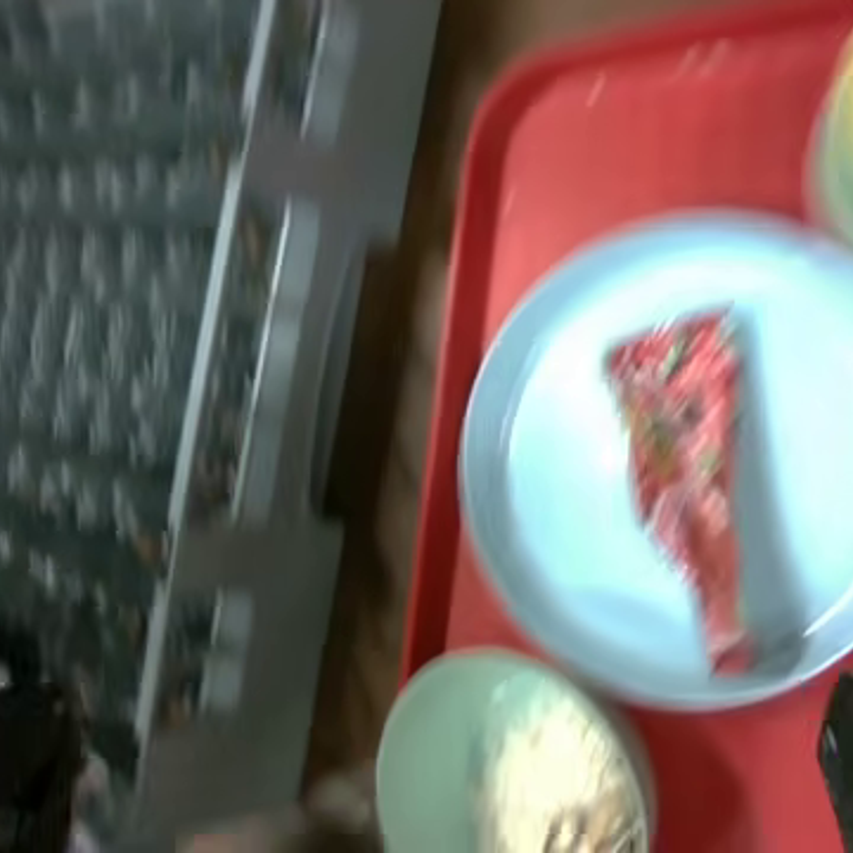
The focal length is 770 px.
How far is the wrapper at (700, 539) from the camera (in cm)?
30.3
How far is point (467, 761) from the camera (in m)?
0.348
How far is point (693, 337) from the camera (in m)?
0.311
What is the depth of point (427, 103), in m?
0.412
